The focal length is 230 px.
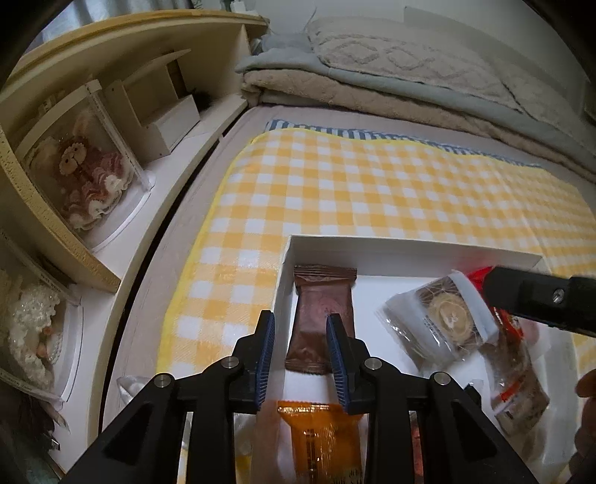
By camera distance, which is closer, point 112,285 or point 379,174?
point 112,285

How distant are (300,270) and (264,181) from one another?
0.345ft

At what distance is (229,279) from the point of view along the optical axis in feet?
0.517

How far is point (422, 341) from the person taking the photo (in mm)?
124

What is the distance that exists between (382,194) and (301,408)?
0.200 metres

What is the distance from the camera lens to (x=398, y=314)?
13.6cm

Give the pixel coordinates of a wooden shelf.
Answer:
(56,75)

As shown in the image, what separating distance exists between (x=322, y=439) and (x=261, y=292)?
4.00 inches

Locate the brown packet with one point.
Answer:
(322, 317)

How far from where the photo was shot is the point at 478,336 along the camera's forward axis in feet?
0.377

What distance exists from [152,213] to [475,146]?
1.911 feet

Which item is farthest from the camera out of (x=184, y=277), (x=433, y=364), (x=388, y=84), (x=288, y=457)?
(x=388, y=84)

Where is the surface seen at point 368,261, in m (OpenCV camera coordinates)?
(0.049, 0.001, 0.155)

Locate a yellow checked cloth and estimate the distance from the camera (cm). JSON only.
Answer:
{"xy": [354, 194], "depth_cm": 21.4}

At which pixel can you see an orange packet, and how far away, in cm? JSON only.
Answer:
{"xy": [324, 439], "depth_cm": 10.0}

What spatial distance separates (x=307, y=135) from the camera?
265mm

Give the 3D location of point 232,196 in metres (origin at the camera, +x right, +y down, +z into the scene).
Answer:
(-0.059, -0.058, 0.201)

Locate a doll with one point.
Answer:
[78, 175]

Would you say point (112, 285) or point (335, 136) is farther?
point (335, 136)

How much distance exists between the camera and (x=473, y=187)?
22.9cm

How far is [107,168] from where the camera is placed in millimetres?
244

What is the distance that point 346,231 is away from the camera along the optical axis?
189 millimetres
